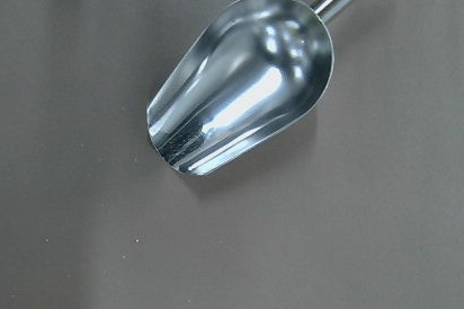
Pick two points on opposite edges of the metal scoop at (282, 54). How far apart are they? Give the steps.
Physical size ~ 9.2 cm
Edges: (232, 4), (321, 94)
Size in the image = sqrt((321 - 232)**2 + (94 - 4)**2) = 127 px
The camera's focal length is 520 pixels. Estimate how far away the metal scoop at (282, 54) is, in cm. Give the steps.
Distance from the camera = focal length * physical size / size in the image = 520 * 9.2 / 127 = 37.7 cm
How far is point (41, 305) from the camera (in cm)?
39.9
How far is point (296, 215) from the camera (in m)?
0.405
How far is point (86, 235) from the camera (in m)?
0.403
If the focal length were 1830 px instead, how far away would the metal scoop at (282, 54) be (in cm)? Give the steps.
Distance from the camera = focal length * physical size / size in the image = 1830 * 9.2 / 127 = 132.6 cm
